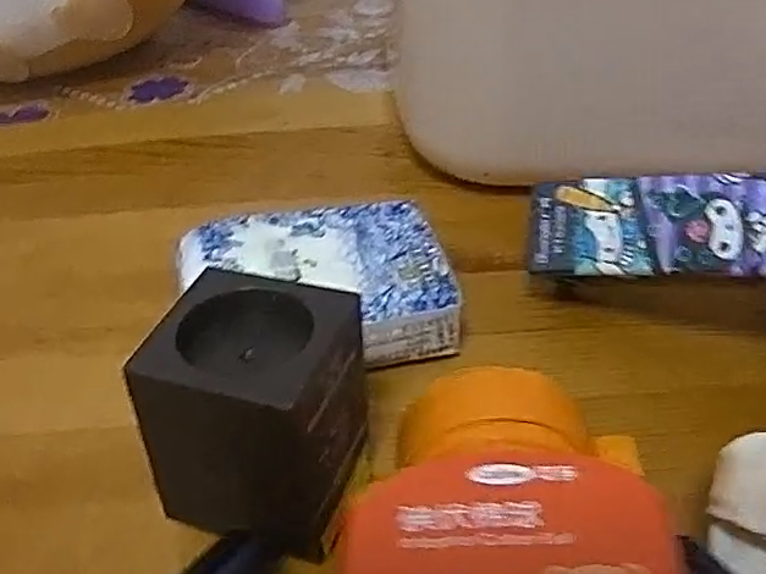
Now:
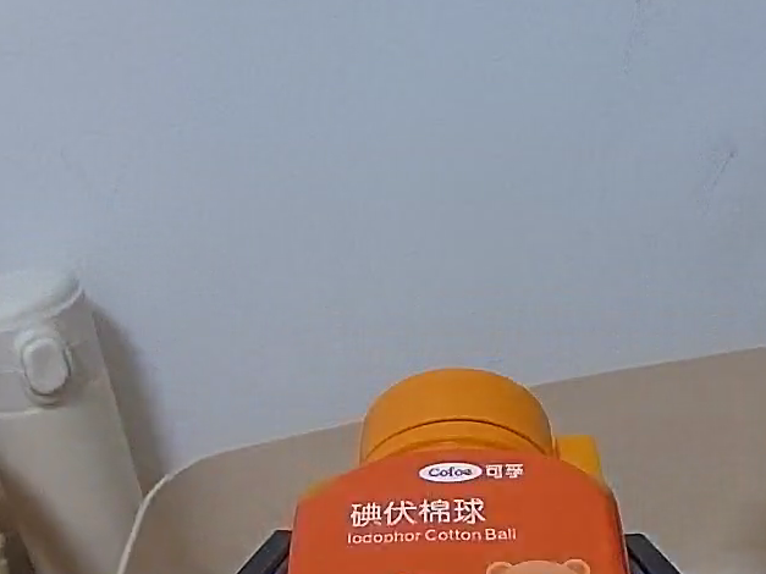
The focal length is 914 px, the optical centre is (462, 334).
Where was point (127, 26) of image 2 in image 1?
out of view
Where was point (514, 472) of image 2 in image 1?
moved
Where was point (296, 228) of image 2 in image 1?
out of view
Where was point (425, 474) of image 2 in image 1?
moved
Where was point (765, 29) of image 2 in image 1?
out of view
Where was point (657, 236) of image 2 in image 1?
out of view
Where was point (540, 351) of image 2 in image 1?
out of view
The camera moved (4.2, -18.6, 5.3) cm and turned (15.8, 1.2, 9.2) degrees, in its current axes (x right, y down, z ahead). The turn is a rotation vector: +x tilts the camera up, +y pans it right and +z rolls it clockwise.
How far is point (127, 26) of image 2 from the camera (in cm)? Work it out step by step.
In image 1: out of view, so can't triangulate
Depth ≈ 37.3 cm
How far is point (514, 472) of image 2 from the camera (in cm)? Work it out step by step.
In image 1: it moved, so can't triangulate
Depth ≈ 12.9 cm
